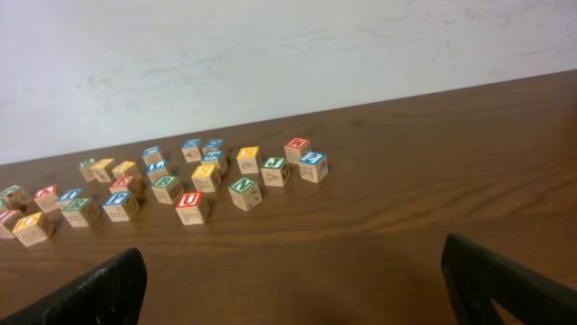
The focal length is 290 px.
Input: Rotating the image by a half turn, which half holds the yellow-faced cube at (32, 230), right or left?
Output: right
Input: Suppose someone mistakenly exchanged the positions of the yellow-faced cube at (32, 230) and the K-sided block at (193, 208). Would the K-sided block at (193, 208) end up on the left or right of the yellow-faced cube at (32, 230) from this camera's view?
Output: left
